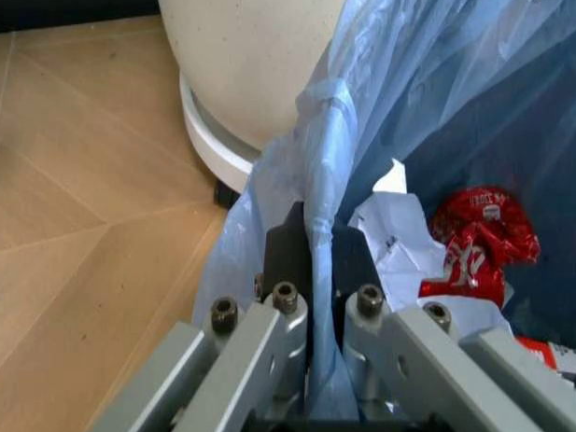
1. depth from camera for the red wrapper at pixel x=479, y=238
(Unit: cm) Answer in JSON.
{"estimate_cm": 21.4}
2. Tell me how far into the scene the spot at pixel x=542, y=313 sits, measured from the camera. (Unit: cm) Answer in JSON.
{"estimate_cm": 22.6}
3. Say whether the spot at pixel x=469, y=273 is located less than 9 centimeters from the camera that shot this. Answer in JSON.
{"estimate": false}
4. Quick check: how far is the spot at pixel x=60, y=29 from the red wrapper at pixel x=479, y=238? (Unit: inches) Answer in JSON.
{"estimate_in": 35.0}
